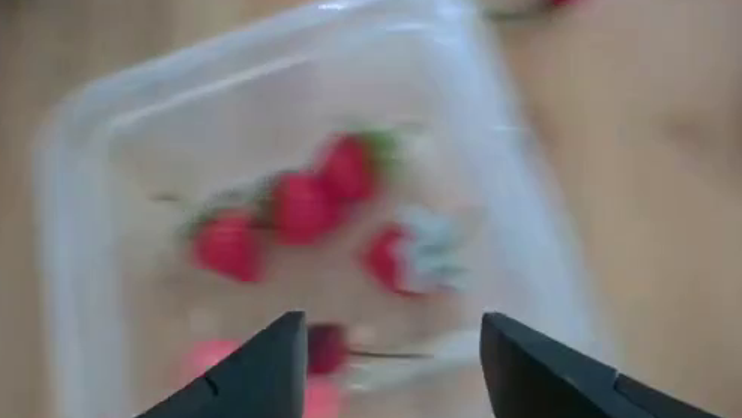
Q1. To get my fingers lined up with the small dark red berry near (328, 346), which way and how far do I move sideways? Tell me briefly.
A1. 2.4 cm left.

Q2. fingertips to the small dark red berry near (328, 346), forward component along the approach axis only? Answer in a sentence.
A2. The small dark red berry near (328, 346) is 7.8 cm ahead.

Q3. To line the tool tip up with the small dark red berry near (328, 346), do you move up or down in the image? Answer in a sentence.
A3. Shift down, then it points at the small dark red berry near (328, 346).

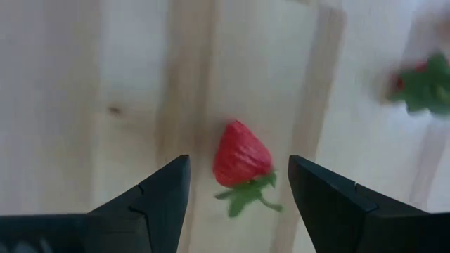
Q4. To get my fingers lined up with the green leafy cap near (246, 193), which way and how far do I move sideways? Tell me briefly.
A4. 0.2 cm right.

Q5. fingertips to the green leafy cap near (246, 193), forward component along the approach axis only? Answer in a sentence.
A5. The green leafy cap near (246, 193) is 1.1 cm ahead.

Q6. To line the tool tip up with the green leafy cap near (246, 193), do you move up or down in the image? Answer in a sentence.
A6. Shift down, then it points at the green leafy cap near (246, 193).

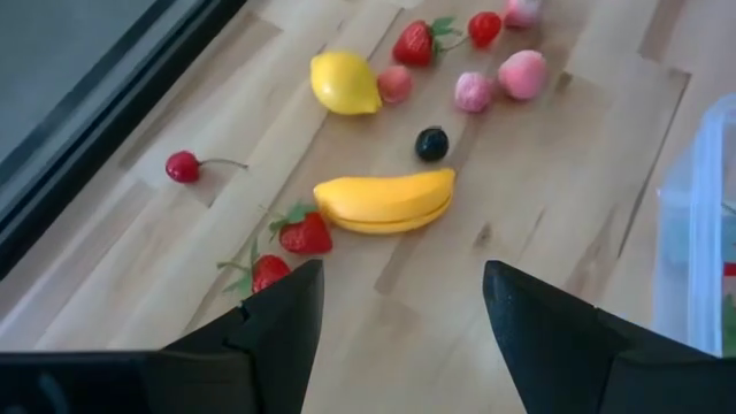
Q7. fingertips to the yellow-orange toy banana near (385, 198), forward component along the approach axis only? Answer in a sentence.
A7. The yellow-orange toy banana near (385, 198) is 12.6 cm ahead.

